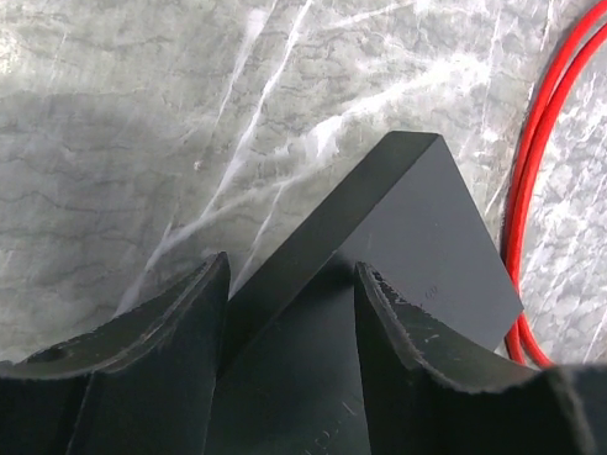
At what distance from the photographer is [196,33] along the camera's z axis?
0.137 metres

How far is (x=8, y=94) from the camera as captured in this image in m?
0.116

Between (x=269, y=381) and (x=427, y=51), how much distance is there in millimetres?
136

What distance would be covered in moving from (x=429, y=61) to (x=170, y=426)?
15.9 centimetres

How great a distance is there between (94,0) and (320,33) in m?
0.070

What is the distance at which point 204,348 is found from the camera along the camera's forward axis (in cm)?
11.7

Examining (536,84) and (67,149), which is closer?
(67,149)

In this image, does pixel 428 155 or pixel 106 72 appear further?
pixel 428 155

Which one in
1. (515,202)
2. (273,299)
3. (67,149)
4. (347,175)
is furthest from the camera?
(515,202)

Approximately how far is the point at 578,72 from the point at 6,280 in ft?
0.805

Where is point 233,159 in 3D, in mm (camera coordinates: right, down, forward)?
(-22, -21, 151)

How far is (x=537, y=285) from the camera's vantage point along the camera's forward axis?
26.3 cm

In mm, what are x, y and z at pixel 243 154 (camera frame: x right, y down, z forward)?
(-19, -23, 152)

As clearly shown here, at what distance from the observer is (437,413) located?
0.054 metres

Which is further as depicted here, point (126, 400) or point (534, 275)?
point (534, 275)

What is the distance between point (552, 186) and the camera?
0.252 meters

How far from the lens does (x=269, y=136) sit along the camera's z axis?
0.156 metres

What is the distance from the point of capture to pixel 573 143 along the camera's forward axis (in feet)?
0.839

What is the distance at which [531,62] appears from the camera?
223 mm

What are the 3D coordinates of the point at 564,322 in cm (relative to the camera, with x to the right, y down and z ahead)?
(15.6, 5.7, 28.7)

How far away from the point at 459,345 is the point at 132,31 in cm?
11.2

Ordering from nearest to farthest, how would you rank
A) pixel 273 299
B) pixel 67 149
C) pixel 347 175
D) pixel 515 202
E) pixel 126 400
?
1. pixel 126 400
2. pixel 67 149
3. pixel 273 299
4. pixel 347 175
5. pixel 515 202

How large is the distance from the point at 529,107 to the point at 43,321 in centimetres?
22.1
